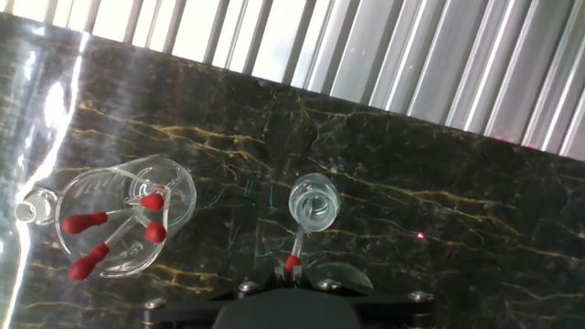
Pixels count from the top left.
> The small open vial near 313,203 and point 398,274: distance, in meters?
0.137 meters
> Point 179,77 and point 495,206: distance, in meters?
0.336 meters
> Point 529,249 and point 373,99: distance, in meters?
0.218 meters
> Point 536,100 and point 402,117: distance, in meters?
0.130 meters
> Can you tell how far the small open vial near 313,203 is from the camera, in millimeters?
352 millimeters
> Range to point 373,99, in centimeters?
40.4 centimeters
